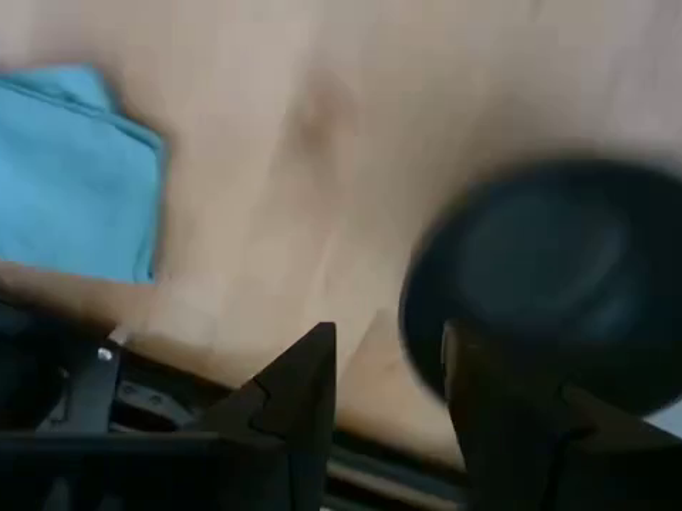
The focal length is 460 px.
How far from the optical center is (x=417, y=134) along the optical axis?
0.251 meters

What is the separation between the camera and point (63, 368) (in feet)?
1.010

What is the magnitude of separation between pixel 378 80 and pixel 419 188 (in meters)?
0.063

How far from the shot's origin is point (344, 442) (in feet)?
1.139

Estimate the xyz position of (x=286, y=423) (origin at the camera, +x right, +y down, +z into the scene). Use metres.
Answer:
(-0.007, 0.023, 0.061)

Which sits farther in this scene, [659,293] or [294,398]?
[659,293]

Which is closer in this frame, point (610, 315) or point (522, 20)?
point (522, 20)

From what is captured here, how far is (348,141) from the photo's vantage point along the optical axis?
0.254m

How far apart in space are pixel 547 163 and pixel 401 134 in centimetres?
8.0

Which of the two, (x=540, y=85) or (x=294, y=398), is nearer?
(x=294, y=398)

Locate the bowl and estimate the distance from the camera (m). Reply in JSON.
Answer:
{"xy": [580, 277], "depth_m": 0.276}

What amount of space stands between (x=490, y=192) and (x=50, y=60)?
0.249 m

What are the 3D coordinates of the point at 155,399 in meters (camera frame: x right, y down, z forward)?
(-0.133, 0.103, 0.324)

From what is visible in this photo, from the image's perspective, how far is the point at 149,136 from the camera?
24.7 cm

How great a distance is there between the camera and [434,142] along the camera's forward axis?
252 mm

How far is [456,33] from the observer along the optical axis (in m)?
0.228

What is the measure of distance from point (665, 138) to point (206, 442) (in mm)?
287

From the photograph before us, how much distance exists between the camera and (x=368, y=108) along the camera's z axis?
246 millimetres
